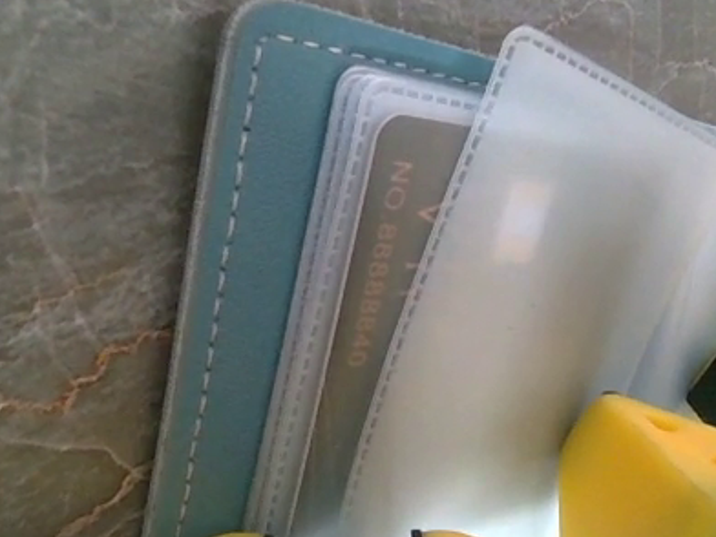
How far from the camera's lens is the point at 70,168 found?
0.226ft

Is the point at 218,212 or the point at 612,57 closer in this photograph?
the point at 218,212

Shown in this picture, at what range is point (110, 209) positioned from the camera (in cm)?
7.2

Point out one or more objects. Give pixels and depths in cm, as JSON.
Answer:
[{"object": "brownish-grey printed card", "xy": [386, 316], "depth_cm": 9.2}]

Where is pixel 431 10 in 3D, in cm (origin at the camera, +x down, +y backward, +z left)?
(-3.2, -9.0, -0.9)

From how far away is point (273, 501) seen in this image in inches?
3.64

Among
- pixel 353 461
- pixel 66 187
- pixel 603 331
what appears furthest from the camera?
pixel 603 331

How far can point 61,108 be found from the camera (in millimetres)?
67

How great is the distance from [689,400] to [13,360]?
0.437ft

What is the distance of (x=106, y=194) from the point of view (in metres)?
0.07

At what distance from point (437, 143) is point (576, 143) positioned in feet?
0.08

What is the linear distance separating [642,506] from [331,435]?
0.04 meters

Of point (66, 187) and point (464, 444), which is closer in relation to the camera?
point (66, 187)

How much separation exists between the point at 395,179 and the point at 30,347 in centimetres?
4.5

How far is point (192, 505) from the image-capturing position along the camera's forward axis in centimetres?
8.6

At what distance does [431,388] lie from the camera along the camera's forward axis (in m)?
0.10

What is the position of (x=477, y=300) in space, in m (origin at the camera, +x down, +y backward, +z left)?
(0.004, -0.100, -0.016)

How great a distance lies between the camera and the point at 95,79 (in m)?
0.07
